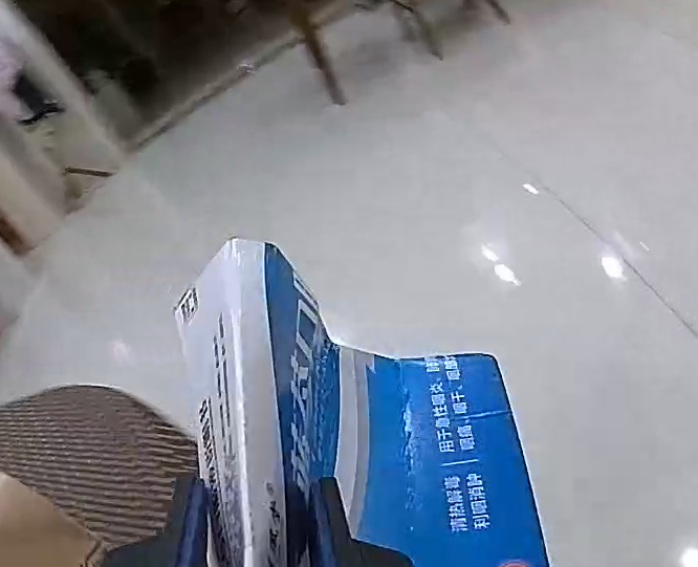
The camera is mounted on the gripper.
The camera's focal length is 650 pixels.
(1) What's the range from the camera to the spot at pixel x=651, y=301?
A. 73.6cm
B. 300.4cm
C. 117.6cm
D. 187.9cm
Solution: C
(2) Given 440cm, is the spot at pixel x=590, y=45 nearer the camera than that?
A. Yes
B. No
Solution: A
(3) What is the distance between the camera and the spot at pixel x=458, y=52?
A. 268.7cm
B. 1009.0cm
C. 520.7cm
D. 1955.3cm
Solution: A
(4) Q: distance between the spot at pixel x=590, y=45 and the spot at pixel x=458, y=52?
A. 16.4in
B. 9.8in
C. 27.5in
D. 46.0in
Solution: C
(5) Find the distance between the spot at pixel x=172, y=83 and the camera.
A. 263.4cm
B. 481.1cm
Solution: B
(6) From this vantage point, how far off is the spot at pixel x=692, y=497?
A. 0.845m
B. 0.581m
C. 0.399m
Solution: A
